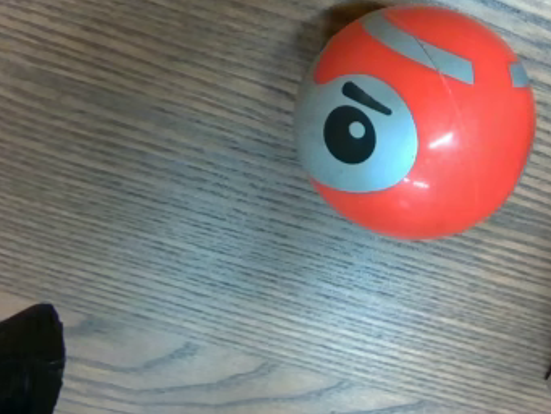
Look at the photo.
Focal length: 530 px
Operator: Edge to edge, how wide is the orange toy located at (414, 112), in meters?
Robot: Around 0.053 m
